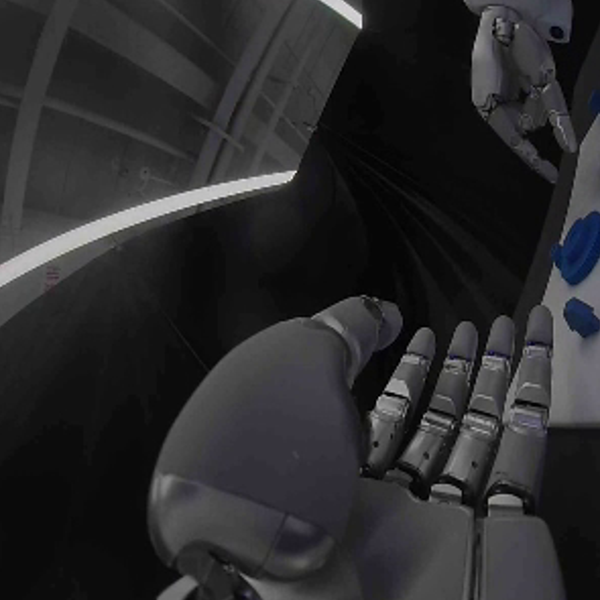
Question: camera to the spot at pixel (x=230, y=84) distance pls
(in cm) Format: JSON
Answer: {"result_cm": 227}

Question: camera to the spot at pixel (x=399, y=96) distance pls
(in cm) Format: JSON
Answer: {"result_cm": 133}

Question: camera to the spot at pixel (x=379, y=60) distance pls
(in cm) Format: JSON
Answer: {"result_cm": 137}

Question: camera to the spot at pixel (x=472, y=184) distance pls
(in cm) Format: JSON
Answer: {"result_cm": 118}

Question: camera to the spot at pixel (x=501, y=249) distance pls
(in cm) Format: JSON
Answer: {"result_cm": 112}

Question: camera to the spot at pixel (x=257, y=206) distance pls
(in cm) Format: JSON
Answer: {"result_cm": 135}

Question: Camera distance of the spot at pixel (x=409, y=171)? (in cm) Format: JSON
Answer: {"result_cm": 133}

